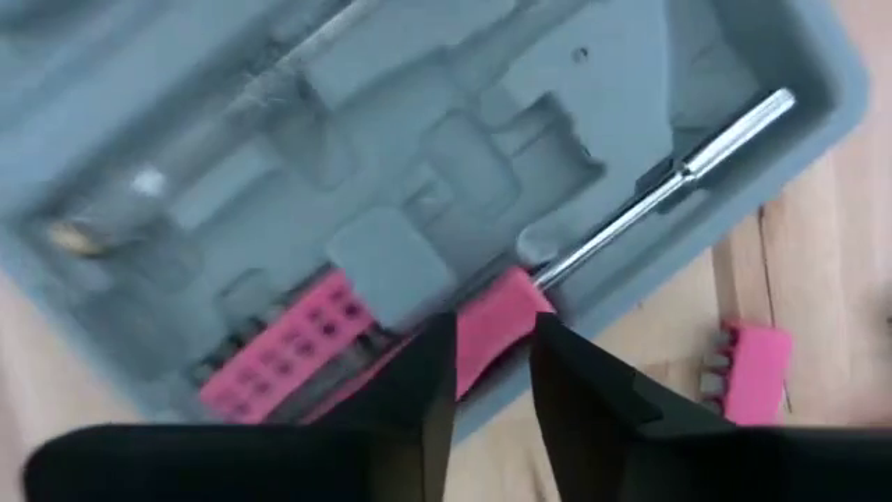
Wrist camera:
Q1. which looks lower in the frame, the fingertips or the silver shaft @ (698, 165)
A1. The fingertips are lower in the frame.

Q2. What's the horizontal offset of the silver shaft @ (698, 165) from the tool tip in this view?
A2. It comes to 60 millimeters right.

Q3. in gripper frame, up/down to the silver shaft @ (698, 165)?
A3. 34 millimeters up in the tool frame.

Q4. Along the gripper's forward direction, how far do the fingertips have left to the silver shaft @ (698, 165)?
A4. 32 millimeters ahead.

